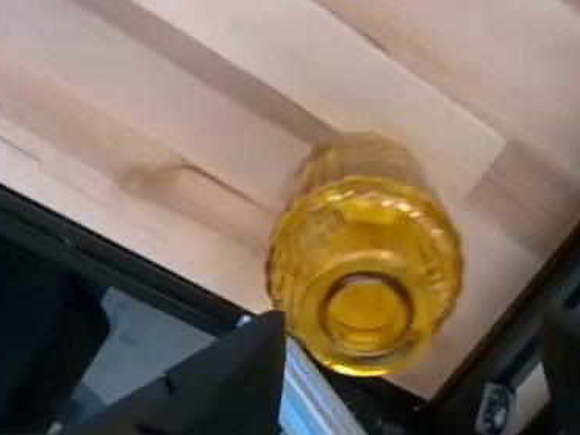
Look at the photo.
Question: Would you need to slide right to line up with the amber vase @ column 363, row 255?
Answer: no

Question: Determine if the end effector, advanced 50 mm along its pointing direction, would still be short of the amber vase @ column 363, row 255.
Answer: no

